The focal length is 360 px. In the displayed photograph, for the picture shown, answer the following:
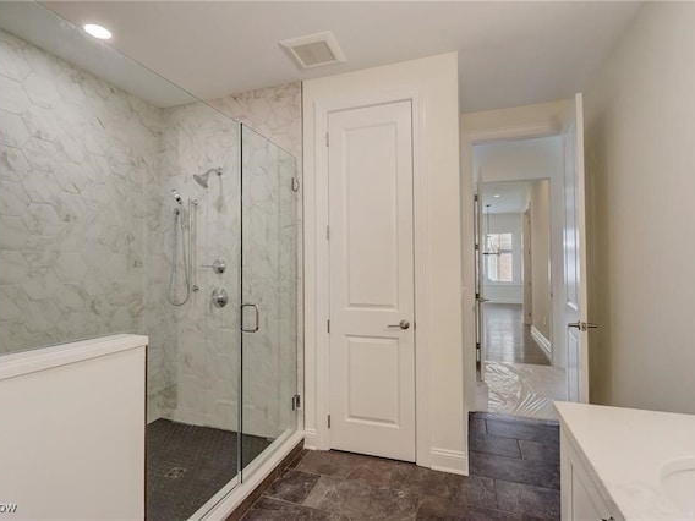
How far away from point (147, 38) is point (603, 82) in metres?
2.85

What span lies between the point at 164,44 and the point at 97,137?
68cm

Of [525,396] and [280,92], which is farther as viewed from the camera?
[525,396]

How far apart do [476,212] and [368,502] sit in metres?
2.85

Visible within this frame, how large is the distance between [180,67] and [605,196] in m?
2.91

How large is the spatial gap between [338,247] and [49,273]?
5.17ft

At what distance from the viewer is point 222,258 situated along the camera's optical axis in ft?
7.85

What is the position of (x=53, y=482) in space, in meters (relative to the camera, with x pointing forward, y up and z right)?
(1.06, -0.67, -0.89)

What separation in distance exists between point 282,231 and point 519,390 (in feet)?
9.39

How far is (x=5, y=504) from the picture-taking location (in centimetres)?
94

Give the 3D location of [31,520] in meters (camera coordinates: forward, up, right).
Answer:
(1.01, -0.75, -0.91)

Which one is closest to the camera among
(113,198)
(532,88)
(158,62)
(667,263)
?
(667,263)

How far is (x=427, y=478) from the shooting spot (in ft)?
7.01

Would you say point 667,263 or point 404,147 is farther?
point 404,147

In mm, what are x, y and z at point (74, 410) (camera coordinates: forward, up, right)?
(1117, -476, -869)

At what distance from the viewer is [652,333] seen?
1.78 metres

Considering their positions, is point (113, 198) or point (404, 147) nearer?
point (113, 198)

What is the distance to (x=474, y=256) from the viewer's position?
3.32 m

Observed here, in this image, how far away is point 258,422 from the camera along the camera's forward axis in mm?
2351

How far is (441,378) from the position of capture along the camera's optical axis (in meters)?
2.26

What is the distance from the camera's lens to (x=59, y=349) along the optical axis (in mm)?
1149

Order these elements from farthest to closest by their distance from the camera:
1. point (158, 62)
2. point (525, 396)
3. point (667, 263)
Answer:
point (525, 396) > point (158, 62) > point (667, 263)

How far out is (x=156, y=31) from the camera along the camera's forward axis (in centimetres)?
196
